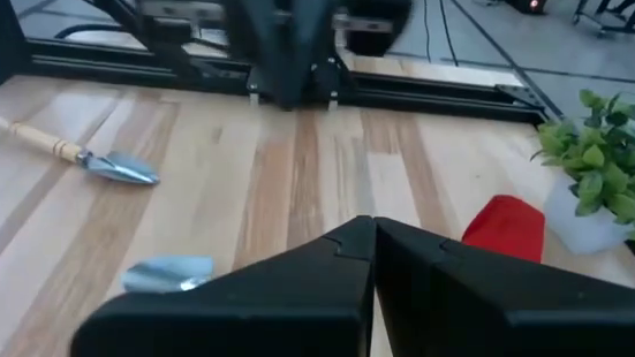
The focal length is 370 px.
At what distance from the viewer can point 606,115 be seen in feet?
1.057

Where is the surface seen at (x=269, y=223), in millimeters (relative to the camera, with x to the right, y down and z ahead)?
(-45, 42, 355)

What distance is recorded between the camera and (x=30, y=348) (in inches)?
10.13

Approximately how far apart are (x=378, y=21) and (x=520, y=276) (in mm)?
250

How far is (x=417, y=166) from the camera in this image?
44.3cm

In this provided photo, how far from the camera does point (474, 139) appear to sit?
0.500 meters

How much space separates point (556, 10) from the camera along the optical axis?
14.813 feet

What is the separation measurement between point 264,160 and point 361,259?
0.367 meters

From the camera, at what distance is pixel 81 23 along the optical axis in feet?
2.002

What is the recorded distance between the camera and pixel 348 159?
43.9 centimetres

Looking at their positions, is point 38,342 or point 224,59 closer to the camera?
point 38,342

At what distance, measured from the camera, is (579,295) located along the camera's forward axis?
0.144 feet

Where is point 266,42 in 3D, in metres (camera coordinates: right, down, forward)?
(-0.030, -0.082, 0.225)

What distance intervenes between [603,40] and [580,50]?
609 mm

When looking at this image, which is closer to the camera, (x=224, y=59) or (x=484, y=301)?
(x=484, y=301)

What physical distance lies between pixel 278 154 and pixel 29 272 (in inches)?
9.50

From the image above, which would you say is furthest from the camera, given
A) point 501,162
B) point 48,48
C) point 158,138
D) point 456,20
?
point 456,20

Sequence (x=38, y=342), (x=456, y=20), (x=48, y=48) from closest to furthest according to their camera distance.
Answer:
1. (x=38, y=342)
2. (x=48, y=48)
3. (x=456, y=20)

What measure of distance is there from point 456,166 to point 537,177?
10.5cm

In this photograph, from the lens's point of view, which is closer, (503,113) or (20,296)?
(20,296)

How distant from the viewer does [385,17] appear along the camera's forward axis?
0.265 m

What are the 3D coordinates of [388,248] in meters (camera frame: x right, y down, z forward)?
(0.016, 0.016, 0.083)

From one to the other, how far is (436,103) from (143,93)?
40.1cm
